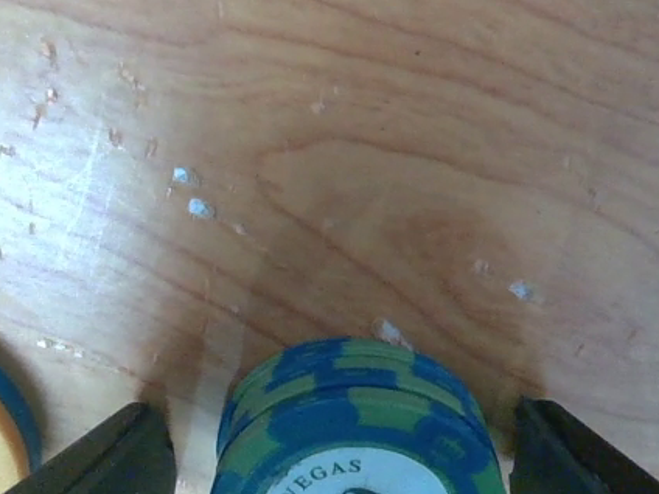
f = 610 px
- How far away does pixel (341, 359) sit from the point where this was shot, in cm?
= 8.5
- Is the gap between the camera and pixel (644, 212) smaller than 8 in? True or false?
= true
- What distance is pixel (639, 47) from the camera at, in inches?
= 2.9
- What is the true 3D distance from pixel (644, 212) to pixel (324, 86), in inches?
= 1.9
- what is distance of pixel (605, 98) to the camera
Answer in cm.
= 7.7
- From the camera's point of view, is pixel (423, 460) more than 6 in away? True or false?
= false
